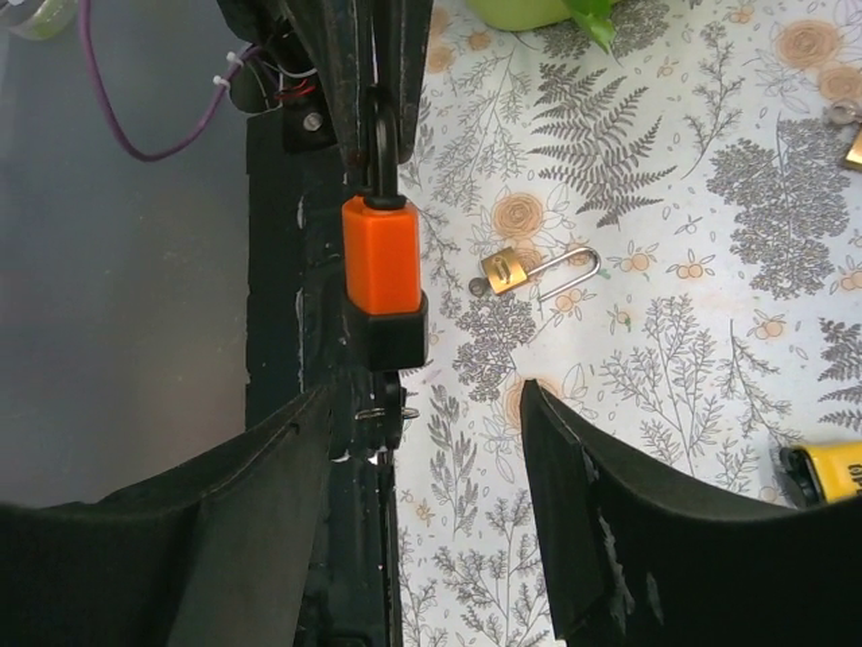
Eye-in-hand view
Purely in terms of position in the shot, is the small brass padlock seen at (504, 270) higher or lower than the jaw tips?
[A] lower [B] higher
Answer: B
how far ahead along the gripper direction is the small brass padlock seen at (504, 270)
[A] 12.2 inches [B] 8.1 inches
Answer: B
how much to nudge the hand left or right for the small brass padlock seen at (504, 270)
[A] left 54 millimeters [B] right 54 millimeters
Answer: B
